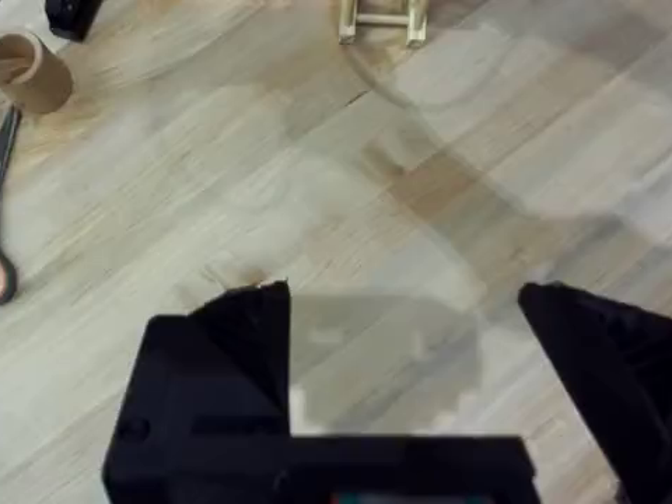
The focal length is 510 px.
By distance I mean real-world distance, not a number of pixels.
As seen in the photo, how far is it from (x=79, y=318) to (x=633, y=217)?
1.710 feet

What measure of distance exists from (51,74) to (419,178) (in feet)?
1.183

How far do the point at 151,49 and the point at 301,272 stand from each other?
0.904ft

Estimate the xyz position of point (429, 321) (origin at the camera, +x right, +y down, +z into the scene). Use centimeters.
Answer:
(8.3, 6.3, 47.0)

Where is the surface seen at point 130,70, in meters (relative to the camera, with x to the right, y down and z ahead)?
(-0.208, -0.184, 0.502)

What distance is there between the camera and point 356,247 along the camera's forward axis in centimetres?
47.9

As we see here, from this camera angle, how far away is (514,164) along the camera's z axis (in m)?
0.500

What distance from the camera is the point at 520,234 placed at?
48.8cm

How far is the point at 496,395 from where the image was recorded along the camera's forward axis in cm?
46.2

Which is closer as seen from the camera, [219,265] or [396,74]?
[219,265]

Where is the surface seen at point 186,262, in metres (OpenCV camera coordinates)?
(-0.141, 0.010, 0.470)

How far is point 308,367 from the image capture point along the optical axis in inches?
18.02

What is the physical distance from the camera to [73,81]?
497mm

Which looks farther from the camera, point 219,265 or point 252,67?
point 252,67

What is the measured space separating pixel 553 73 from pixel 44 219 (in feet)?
1.688

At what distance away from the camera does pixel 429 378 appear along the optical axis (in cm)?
46.1

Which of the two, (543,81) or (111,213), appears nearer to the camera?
(111,213)

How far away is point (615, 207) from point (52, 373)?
541 millimetres

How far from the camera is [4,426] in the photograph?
43.5cm

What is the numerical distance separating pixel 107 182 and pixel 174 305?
0.140 meters

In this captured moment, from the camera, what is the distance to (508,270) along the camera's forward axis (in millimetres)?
482
